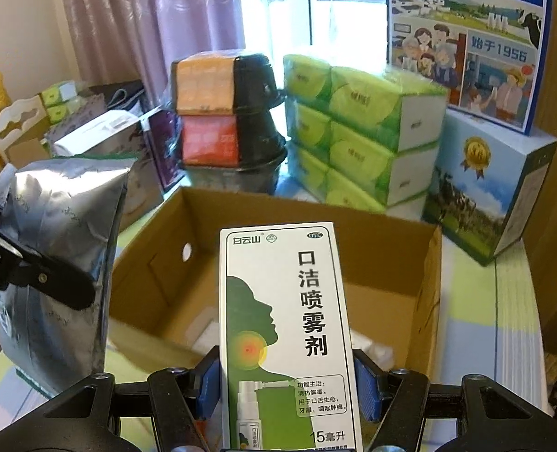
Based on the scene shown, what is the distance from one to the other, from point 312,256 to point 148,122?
0.553 meters

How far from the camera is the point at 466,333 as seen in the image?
15.28 inches

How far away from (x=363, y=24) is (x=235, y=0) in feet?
1.939

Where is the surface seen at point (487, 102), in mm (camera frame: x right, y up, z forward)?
(286, 182, 393)

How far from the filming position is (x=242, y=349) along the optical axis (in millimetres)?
118

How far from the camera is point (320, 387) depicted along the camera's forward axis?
108 mm

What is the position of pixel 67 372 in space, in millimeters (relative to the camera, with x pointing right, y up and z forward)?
(-129, -83, 165)

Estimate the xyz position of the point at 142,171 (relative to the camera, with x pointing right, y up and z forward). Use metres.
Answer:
(-0.249, 0.106, 0.593)

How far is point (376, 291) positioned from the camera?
1.488 feet

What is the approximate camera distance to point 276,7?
54.62 inches

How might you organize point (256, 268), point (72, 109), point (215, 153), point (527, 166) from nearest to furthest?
point (256, 268), point (527, 166), point (215, 153), point (72, 109)

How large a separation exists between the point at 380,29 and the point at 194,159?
1289 mm

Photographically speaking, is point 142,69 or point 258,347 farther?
point 142,69

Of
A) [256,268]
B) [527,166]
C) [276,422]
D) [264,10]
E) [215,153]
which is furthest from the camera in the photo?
[264,10]

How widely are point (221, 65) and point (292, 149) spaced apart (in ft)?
0.711

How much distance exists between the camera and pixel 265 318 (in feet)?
0.404

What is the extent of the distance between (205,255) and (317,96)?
300 millimetres

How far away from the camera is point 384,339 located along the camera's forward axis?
397 millimetres

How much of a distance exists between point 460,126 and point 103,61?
1857 mm

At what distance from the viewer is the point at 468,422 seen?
5.7 centimetres

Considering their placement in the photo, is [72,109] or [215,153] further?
[72,109]

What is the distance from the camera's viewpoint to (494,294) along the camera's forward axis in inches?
16.89

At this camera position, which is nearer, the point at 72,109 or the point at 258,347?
the point at 258,347
